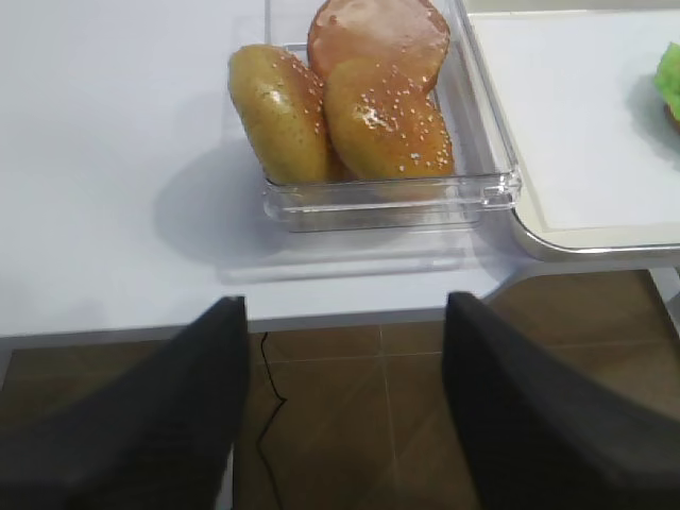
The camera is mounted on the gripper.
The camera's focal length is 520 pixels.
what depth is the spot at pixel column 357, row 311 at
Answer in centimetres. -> 28.5 cm
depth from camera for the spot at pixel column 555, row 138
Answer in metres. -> 0.358 m
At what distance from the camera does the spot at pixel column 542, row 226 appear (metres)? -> 0.311 m
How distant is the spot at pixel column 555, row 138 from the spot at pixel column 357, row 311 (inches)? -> 7.4 in
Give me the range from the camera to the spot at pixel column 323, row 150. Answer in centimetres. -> 26.8 cm
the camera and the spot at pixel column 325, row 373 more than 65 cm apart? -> yep
